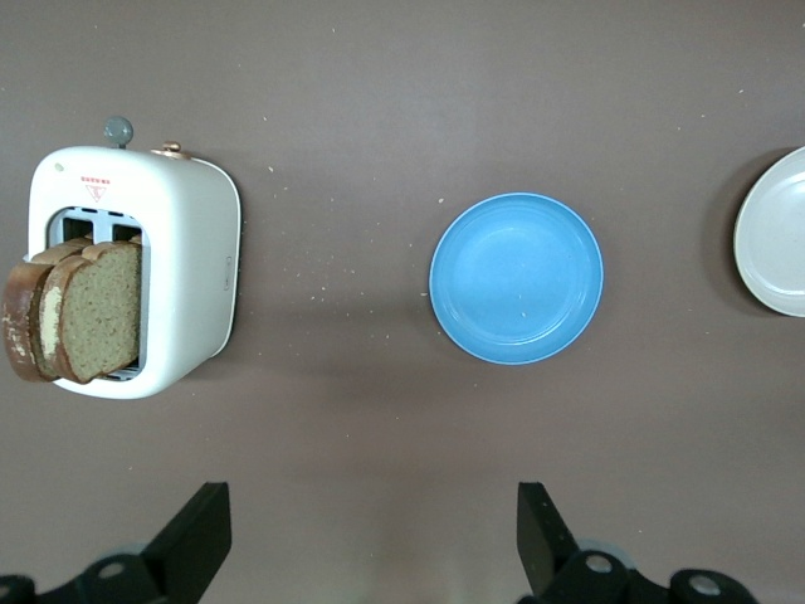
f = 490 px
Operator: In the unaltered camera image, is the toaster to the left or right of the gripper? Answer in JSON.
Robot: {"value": "left"}
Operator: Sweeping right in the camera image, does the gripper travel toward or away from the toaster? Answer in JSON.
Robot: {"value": "away from"}
